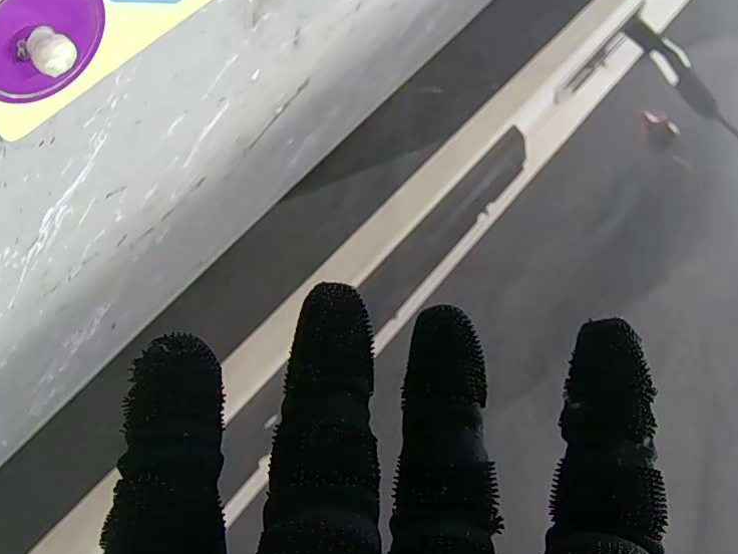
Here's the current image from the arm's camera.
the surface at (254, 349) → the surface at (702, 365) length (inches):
21
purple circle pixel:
(33, 37)
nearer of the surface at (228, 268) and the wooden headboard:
no wooden headboard in this image
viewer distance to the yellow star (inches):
no yellow star visible
